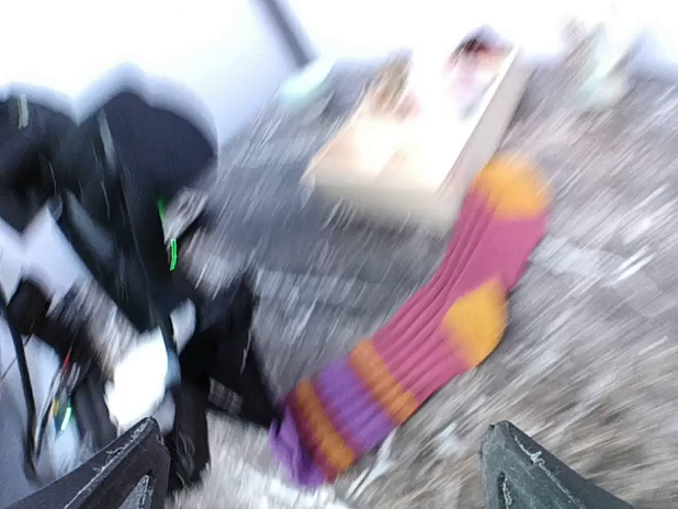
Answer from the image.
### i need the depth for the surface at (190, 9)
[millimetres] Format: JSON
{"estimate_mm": 664}

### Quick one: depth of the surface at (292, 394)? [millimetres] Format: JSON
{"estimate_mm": 281}

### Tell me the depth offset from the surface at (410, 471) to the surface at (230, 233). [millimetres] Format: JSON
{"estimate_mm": 280}

